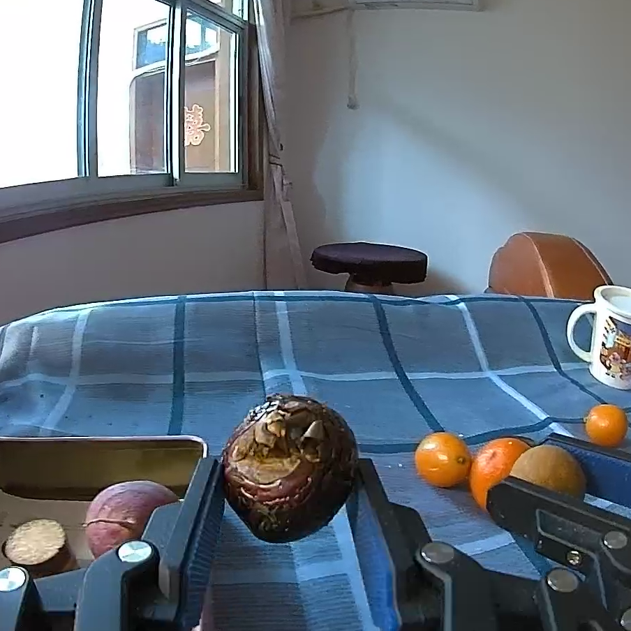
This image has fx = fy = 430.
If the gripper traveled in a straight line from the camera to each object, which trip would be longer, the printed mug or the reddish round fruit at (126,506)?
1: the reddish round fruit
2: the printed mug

2

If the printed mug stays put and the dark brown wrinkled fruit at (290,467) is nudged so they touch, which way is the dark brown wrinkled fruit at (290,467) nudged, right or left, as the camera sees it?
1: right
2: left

1

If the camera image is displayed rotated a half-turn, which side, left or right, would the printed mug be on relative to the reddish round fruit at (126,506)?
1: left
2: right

1

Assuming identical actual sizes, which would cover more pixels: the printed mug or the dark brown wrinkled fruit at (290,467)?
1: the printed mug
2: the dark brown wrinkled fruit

2

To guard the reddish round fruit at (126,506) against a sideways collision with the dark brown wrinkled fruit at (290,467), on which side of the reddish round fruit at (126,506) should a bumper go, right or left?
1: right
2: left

1

